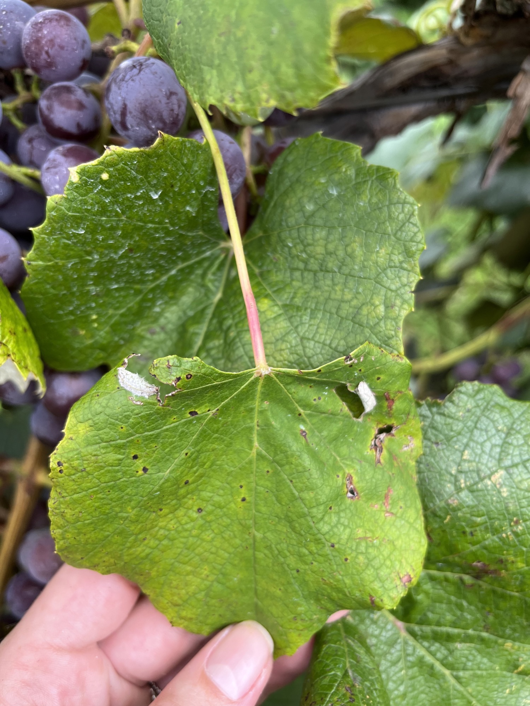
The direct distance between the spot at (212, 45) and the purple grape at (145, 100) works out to 3.0 centimeters.
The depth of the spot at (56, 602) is 20.8 centimeters.
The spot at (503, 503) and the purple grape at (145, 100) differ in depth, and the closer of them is the purple grape at (145, 100).
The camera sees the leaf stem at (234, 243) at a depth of 17.4 centimeters.
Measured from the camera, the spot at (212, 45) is 14.3 centimeters away.
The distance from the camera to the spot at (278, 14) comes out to 13.6 centimeters.
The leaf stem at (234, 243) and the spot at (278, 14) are 5.4 centimeters apart.
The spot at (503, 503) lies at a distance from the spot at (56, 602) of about 13.0 centimeters.
